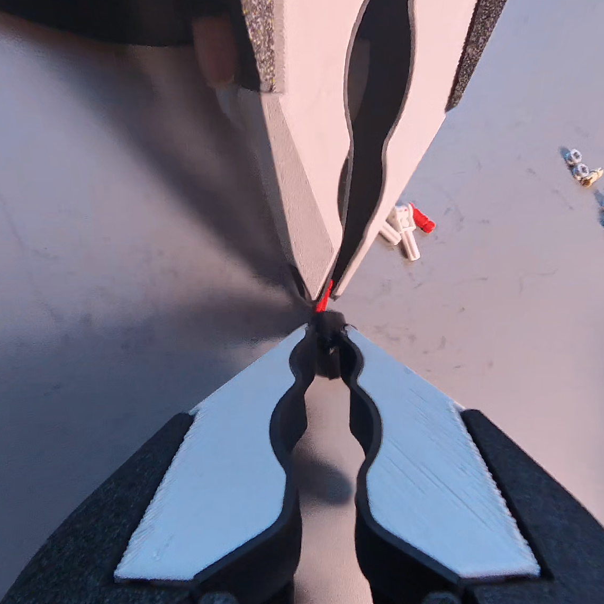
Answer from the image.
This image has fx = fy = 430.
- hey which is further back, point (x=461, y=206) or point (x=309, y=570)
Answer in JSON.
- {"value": "point (x=461, y=206)"}
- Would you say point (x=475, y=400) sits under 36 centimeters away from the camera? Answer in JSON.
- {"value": true}
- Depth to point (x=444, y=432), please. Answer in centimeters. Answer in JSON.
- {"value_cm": 8.5}
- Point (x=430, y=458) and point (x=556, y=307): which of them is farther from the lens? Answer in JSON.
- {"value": "point (x=556, y=307)"}
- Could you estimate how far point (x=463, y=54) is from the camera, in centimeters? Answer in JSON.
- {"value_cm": 12.9}
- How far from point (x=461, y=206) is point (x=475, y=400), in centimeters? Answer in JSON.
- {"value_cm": 8.9}
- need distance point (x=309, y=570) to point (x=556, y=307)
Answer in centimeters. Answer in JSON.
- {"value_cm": 16.2}
